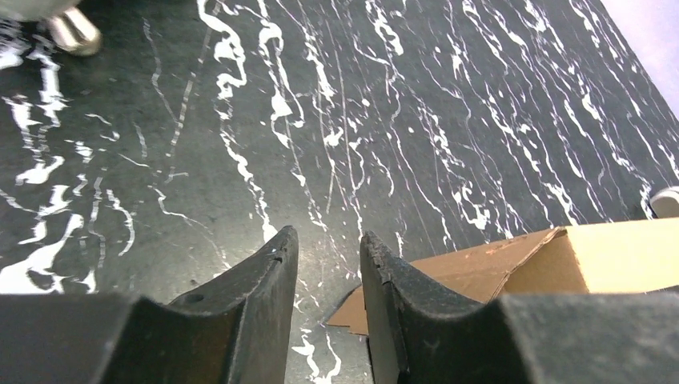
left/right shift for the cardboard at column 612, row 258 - Right by 115 mm
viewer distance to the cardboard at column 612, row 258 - 138 mm
